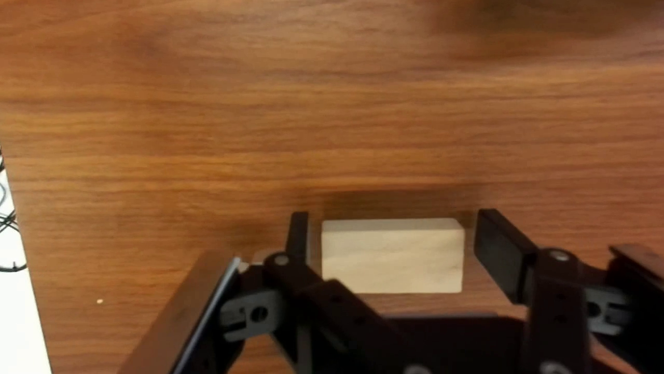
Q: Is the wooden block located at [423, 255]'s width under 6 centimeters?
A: Yes
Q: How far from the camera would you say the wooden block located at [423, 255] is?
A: ~15.9 centimeters
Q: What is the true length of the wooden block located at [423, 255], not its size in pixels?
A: ~5.9 centimeters
